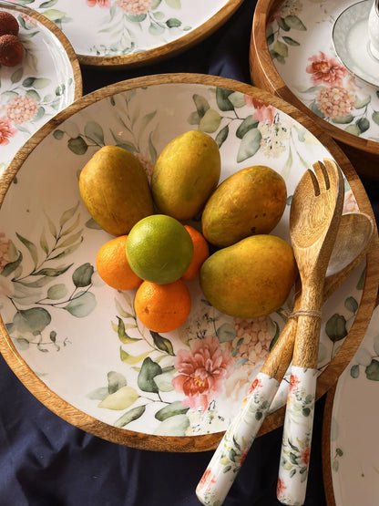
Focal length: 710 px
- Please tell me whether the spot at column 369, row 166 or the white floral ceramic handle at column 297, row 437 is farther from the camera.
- the spot at column 369, row 166
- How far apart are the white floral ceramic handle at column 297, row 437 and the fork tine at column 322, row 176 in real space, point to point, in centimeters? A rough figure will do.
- 28 cm
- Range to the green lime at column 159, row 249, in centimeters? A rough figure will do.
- 70 cm
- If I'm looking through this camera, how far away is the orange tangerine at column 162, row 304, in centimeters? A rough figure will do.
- 74 cm
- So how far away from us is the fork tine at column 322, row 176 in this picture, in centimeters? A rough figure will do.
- 76 cm
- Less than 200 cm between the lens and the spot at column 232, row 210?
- yes
